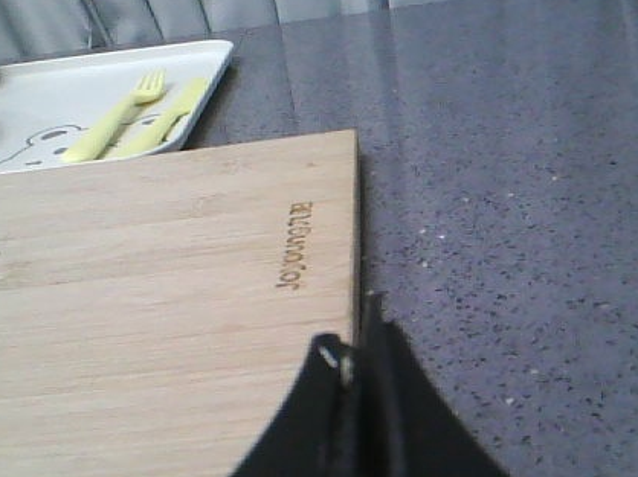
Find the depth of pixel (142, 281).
298 mm
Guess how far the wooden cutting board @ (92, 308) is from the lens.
286 mm
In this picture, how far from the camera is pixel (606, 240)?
302 mm
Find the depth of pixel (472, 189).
359 mm
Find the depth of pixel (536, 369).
243 mm
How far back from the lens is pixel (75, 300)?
294 mm
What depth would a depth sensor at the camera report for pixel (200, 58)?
642 mm
